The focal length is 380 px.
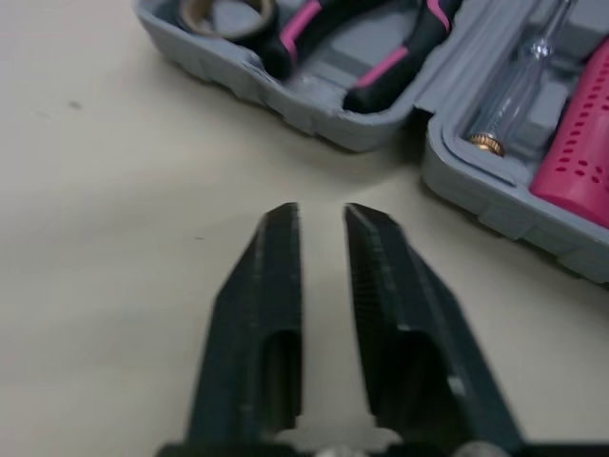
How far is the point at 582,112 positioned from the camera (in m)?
0.130

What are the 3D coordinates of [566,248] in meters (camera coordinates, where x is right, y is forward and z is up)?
(0.081, 0.113, -0.007)

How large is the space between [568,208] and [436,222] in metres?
0.040

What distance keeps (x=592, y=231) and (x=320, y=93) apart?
0.333 feet

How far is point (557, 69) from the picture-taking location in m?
0.157

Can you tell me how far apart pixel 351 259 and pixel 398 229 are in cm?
1.7

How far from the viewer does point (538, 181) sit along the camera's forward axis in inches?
4.72

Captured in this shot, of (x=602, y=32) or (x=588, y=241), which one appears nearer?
(x=588, y=241)

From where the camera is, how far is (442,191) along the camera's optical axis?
0.127 m

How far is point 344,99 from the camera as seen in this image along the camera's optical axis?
134 millimetres

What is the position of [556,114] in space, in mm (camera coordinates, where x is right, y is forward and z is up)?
(97, 142, 43)

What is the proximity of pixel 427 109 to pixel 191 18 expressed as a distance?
101 millimetres

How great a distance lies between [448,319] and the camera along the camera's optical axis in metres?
0.062

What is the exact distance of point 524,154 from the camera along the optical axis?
0.139 metres

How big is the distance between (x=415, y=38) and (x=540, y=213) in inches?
3.24

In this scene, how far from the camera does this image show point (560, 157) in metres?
0.122

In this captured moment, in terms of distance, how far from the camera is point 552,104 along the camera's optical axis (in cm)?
14.5

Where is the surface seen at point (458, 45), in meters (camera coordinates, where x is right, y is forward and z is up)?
(0.059, 0.141, 0.070)

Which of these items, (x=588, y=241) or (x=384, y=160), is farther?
(x=384, y=160)
